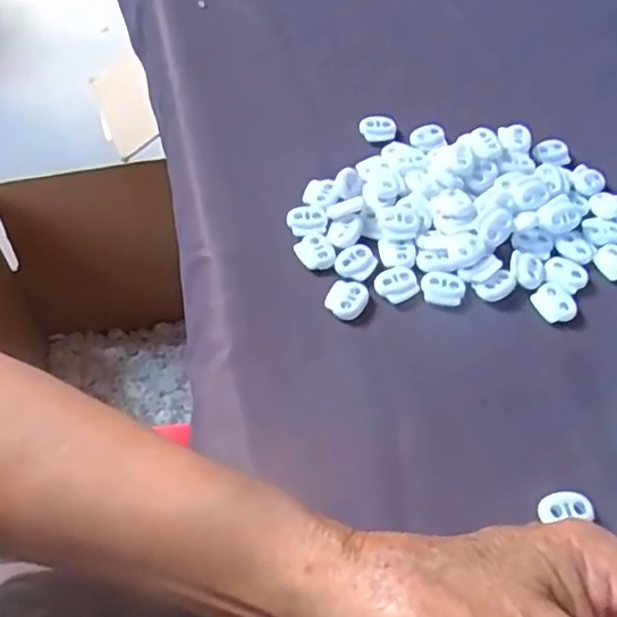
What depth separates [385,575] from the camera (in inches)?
7.30

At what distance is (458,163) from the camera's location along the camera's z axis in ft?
1.21

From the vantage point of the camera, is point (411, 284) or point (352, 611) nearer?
point (352, 611)

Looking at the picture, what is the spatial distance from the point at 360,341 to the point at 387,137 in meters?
0.15

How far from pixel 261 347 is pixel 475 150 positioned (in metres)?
0.17

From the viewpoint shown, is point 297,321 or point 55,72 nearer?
point 297,321

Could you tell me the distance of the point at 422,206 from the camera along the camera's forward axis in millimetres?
358

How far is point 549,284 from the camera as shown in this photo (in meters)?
0.34

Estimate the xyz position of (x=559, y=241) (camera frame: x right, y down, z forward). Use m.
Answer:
(0.137, -0.037, 0.357)

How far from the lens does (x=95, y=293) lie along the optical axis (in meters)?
0.81

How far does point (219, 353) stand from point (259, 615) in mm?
135

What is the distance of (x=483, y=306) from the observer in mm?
334

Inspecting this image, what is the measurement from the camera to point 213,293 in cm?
33.7

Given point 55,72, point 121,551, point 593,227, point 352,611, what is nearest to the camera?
point 352,611

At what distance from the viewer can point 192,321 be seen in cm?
33.2

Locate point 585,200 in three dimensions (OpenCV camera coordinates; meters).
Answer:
(0.161, -0.063, 0.379)

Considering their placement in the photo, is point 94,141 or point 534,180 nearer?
point 534,180

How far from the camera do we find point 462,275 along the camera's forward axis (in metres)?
0.34

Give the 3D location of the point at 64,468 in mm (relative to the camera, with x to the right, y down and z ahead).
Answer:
(-85, 56, 227)

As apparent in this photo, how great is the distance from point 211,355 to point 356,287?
0.266ft

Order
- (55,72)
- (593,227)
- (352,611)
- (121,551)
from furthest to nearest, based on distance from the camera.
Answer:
1. (55,72)
2. (593,227)
3. (121,551)
4. (352,611)

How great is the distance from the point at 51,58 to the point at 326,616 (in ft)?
4.78
